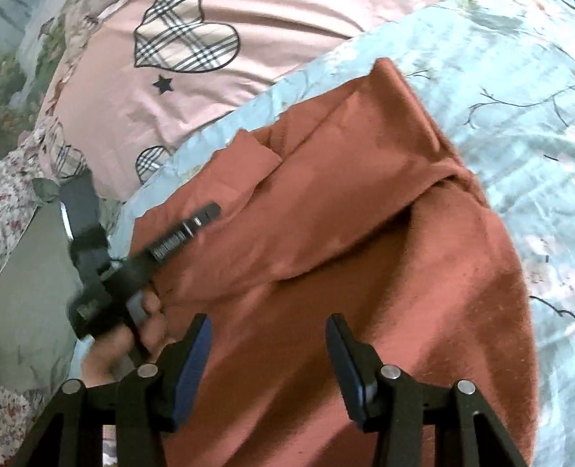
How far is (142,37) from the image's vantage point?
0.339 meters

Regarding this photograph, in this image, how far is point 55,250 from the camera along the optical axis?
516mm

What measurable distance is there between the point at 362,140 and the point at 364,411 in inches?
9.39

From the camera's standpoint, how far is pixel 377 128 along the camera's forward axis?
0.240m

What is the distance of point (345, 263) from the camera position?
19.0 centimetres

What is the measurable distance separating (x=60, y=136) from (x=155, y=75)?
366mm

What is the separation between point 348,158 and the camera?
9.94 inches

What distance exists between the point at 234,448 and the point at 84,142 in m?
0.713

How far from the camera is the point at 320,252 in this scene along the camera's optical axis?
21.7 cm

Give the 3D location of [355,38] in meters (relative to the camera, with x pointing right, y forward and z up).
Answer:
(0.116, 0.345, 0.318)

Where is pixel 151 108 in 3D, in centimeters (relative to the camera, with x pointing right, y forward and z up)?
(-27.1, 46.1, 26.1)

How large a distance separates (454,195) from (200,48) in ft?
1.488

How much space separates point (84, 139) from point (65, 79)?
0.183 meters

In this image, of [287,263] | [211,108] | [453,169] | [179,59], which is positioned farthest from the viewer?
[211,108]

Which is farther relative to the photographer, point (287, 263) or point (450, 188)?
point (287, 263)

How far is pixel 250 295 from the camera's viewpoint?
0.826 feet

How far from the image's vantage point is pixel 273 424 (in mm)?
135

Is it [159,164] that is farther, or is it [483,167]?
[159,164]

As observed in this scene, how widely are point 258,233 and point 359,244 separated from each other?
0.131m

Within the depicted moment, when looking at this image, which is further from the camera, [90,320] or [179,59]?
[179,59]

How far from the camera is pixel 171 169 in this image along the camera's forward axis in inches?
20.82

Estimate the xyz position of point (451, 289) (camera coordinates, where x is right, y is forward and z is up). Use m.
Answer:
(0.085, 0.118, -0.027)

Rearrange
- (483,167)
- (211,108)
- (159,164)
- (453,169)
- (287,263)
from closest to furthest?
(453,169)
(483,167)
(287,263)
(211,108)
(159,164)
